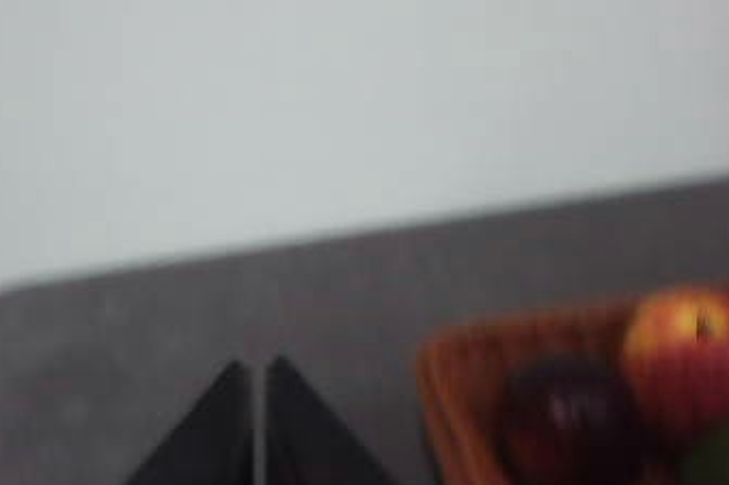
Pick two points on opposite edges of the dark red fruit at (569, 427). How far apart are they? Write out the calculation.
Real span ≈ 6.0 cm
Opposite edges: (497, 427), (641, 427)
Span in pixels = 641 - 497 = 144 px
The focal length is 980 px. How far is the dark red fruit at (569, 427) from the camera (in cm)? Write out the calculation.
Depth = focal length * real span / span in pixels = 980 * 6.0 / 144 = 40.8 cm
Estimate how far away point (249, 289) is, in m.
0.73
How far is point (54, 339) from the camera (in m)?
0.71
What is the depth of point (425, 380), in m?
0.46
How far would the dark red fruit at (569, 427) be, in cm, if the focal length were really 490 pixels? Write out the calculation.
Depth = focal length * real span / span in pixels = 490 * 6.0 / 144 = 20.4 cm
